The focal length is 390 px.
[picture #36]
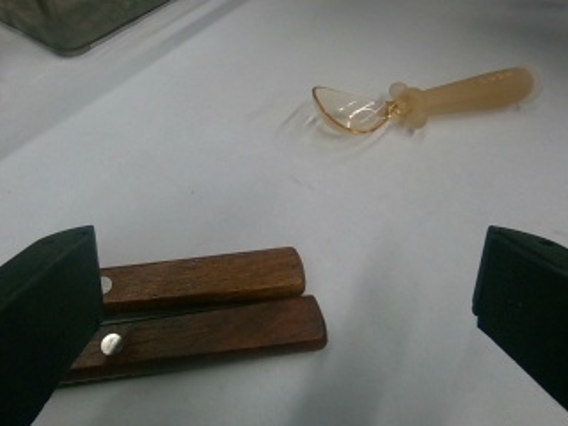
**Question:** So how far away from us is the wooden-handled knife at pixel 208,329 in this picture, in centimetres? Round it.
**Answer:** Approximately 11 cm

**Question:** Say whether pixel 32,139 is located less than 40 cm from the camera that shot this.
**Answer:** Yes

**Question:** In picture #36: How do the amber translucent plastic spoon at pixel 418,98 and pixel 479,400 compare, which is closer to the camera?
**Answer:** Pixel 479,400

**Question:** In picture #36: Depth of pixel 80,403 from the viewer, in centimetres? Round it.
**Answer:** Approximately 10 cm

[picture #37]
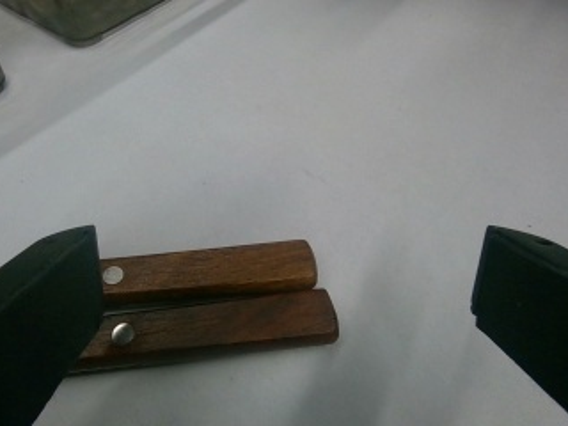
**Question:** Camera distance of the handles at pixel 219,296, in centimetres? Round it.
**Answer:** Approximately 12 cm

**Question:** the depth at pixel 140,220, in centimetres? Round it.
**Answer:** Approximately 13 cm

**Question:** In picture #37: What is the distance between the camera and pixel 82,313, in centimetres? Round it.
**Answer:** Approximately 7 cm

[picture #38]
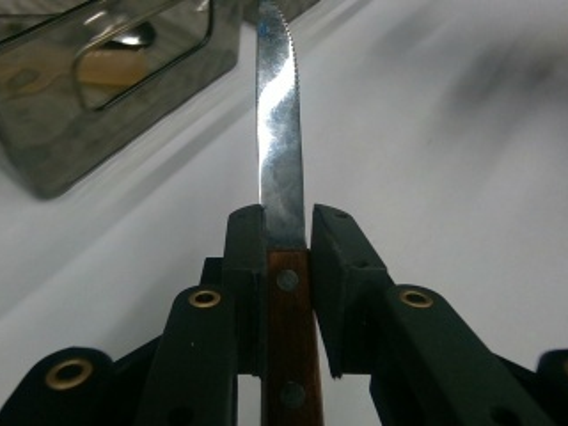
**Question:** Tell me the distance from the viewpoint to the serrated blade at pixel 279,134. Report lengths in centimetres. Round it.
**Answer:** Approximately 10 cm

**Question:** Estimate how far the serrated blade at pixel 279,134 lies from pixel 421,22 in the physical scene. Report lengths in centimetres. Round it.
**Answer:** Approximately 27 cm

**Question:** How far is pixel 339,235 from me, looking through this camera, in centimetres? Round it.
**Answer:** Approximately 9 cm

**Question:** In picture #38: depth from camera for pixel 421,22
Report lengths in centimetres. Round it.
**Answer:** Approximately 31 cm

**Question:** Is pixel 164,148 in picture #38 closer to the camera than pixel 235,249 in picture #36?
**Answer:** No

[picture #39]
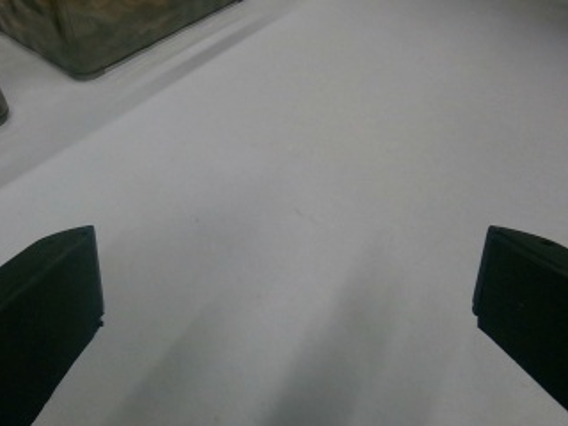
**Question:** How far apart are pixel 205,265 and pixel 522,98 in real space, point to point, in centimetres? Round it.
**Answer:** Approximately 23 cm

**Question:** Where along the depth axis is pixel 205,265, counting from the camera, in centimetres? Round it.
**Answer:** Approximately 14 cm

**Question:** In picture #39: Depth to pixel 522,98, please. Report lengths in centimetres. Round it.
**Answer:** Approximately 25 cm

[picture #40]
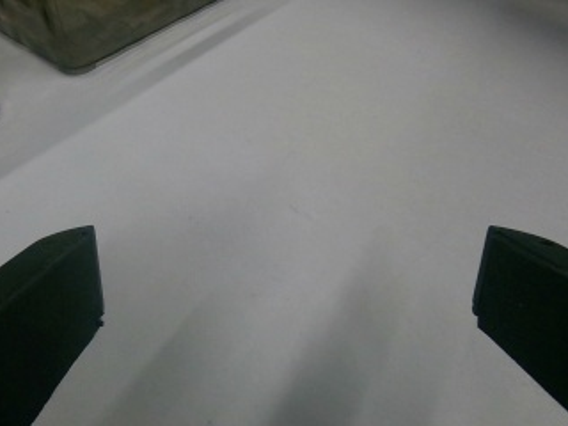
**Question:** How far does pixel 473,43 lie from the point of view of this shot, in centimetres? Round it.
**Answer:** Approximately 28 cm

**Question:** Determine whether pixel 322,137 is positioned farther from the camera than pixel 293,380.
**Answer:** Yes

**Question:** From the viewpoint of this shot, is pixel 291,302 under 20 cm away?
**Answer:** Yes

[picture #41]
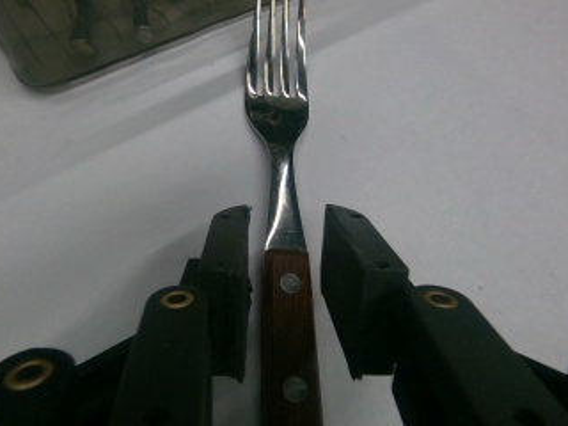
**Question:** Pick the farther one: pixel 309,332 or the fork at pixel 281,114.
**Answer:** The fork at pixel 281,114

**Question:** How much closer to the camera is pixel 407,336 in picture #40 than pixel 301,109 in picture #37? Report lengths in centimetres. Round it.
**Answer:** 4 cm

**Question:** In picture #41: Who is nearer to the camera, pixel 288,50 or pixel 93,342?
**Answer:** Pixel 93,342

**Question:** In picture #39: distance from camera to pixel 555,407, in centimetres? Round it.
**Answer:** Approximately 14 cm

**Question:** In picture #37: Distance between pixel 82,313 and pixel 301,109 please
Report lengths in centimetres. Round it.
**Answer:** Approximately 14 cm

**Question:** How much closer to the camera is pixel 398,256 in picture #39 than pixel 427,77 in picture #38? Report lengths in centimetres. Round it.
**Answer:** 11 cm

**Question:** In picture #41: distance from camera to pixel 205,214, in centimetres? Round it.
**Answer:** Approximately 12 cm

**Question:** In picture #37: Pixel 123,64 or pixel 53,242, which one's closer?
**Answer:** Pixel 53,242

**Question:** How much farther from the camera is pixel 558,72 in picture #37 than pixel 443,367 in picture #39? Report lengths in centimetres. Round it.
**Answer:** 10 cm

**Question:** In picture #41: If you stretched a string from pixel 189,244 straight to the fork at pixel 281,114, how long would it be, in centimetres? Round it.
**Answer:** Approximately 6 cm

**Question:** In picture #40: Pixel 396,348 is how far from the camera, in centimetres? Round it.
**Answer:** Approximately 13 cm

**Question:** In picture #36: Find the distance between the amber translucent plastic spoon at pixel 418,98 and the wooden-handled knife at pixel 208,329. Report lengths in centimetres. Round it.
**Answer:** Approximately 15 cm

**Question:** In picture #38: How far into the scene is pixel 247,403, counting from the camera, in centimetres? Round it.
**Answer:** Approximately 13 cm

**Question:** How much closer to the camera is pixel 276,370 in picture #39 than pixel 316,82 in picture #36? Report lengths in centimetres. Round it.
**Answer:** 8 cm

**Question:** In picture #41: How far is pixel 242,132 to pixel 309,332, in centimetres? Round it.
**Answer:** Approximately 8 cm

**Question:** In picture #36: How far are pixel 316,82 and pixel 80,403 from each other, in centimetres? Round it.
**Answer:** Approximately 17 cm

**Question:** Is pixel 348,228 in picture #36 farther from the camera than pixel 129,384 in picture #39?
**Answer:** Yes

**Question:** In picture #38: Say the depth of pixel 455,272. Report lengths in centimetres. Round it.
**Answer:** Approximately 19 cm

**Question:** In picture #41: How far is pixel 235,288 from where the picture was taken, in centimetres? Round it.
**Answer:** Approximately 7 cm

